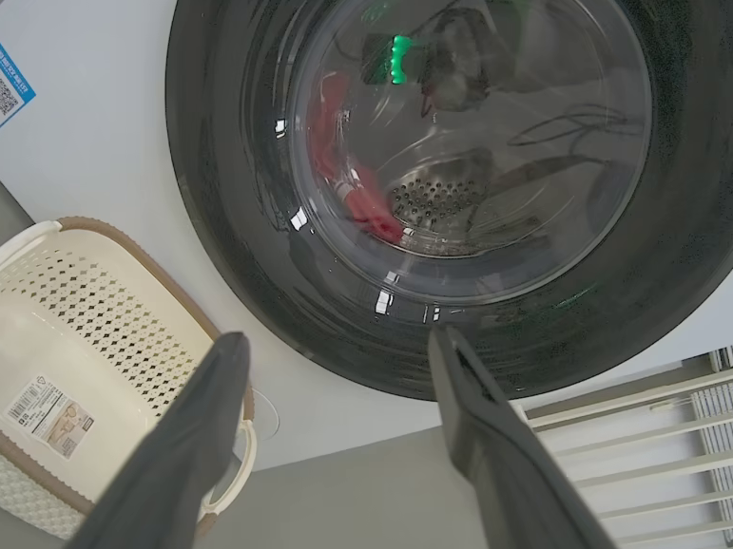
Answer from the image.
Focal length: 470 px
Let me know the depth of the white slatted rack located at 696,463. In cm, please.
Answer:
135.9 cm
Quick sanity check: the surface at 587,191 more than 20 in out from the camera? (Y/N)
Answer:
N
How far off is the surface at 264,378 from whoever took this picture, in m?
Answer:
0.520 m
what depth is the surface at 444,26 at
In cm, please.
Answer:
36.1 cm
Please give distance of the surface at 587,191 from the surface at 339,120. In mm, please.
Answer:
223 mm
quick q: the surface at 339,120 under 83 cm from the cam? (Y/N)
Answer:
Y
